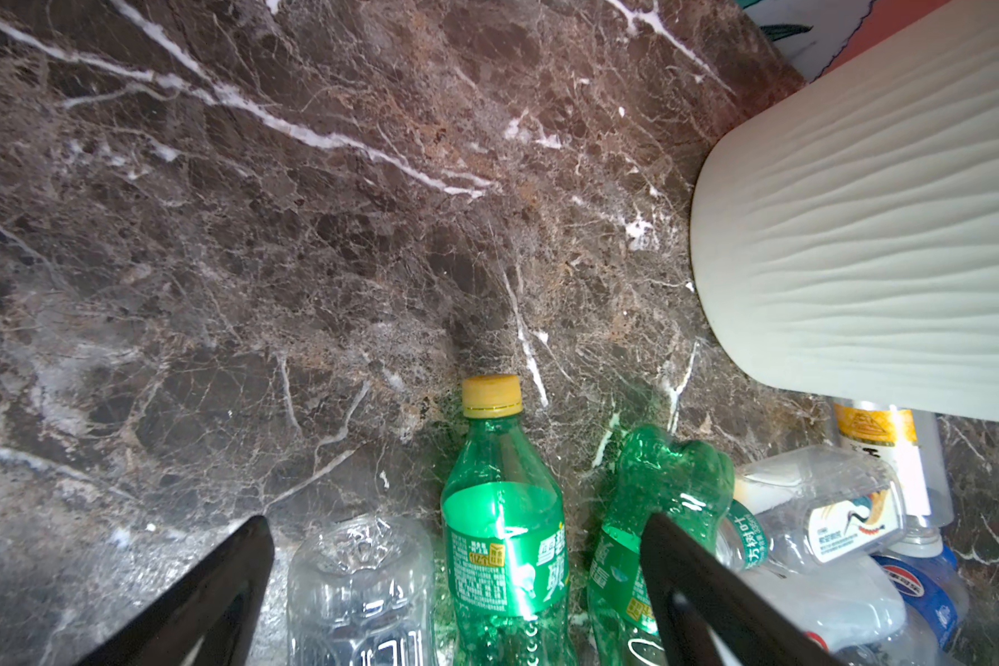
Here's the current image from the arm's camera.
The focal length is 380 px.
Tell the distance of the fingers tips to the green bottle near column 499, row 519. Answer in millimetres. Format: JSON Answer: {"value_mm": 83}
